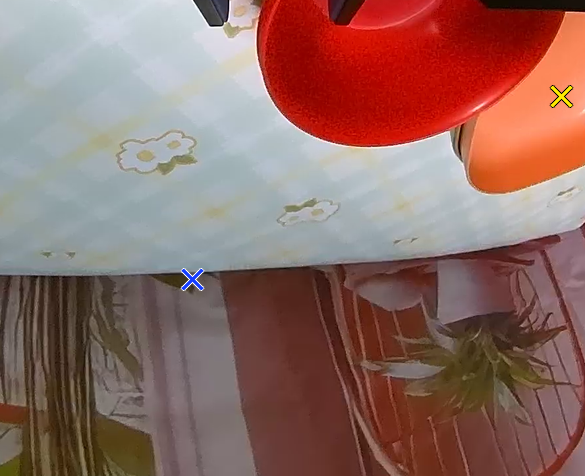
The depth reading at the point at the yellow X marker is 0.267 metres.
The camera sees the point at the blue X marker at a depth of 0.517 metres.
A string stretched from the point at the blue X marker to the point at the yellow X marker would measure 0.393 metres.
